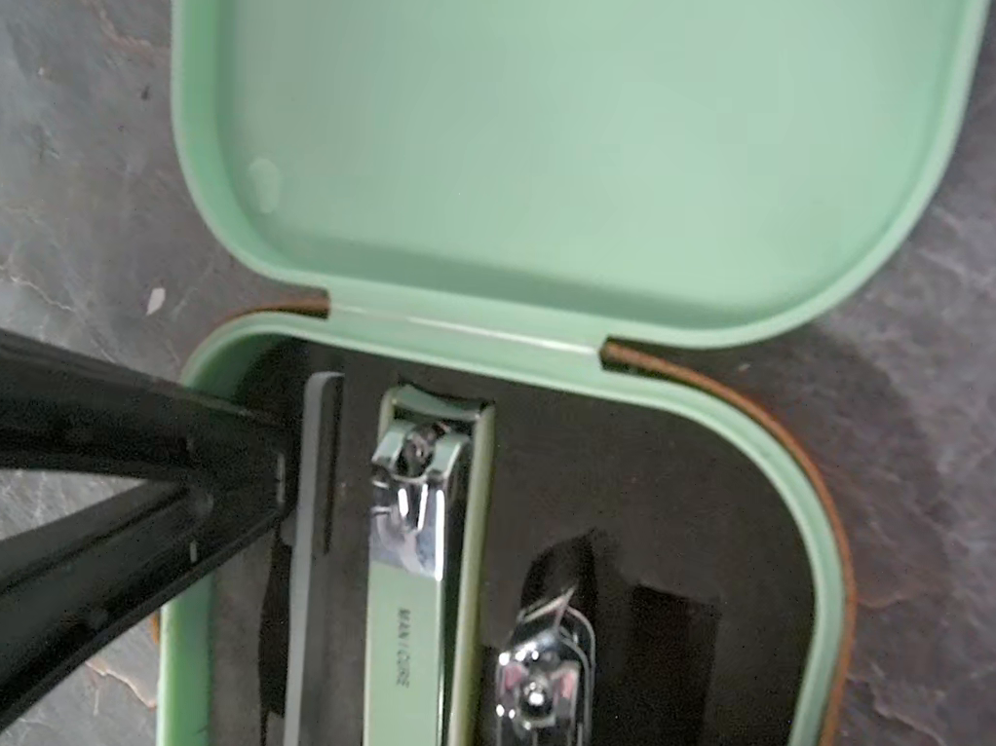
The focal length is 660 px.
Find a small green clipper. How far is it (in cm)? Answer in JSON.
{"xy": [434, 440], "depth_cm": 9.6}
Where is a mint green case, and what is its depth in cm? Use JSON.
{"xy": [570, 124], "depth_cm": 8.7}
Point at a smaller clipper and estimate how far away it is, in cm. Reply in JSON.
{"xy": [544, 667], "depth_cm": 8.5}
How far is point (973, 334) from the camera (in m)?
0.083
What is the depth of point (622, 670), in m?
0.094
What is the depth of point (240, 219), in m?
0.105
